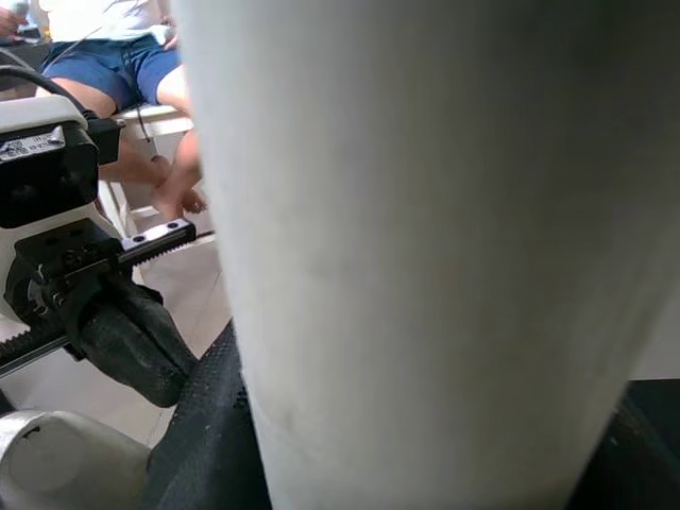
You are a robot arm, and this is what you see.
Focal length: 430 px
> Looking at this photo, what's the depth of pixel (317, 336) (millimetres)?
52 millimetres
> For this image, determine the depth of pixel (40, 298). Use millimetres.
173 millimetres
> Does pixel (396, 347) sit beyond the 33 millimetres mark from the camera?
yes
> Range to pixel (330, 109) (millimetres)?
41 millimetres
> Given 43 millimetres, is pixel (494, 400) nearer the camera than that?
no
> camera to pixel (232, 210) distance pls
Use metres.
0.051 metres
